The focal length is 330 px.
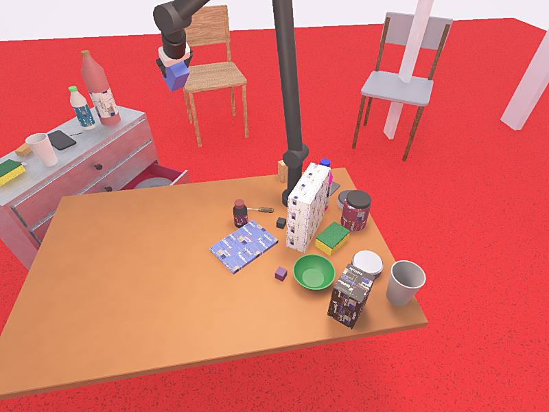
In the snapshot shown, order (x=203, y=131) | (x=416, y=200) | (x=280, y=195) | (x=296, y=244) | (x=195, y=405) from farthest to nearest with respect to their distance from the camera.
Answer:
(x=203, y=131), (x=416, y=200), (x=195, y=405), (x=280, y=195), (x=296, y=244)

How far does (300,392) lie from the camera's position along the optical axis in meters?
1.29

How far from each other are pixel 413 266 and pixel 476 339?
36.84 inches

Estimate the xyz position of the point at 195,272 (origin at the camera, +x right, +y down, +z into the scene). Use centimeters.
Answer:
(-22.1, 18.6, 91.8)

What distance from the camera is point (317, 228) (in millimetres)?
1037

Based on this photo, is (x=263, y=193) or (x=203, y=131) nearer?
(x=263, y=193)

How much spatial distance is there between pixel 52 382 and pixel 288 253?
24.93 inches

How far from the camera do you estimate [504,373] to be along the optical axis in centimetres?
134.1

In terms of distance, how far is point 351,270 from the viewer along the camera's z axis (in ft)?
2.54

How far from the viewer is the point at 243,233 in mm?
1009

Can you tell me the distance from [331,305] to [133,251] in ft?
1.95

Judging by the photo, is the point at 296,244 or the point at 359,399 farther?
the point at 359,399

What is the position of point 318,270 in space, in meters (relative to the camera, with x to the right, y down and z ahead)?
(0.123, 0.181, 0.920)

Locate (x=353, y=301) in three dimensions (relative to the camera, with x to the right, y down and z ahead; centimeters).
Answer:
(17.5, 21.1, 72.6)

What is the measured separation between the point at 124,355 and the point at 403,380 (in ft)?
3.60

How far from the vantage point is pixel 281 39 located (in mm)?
774

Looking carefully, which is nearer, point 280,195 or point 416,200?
point 280,195

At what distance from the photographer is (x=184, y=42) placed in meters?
0.84

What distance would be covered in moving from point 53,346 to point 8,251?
1.39 metres

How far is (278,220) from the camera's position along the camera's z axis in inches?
40.53

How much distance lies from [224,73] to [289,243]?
1.85 metres

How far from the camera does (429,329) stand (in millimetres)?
1475

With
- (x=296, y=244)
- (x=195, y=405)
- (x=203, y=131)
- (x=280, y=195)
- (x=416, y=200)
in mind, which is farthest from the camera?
(x=203, y=131)
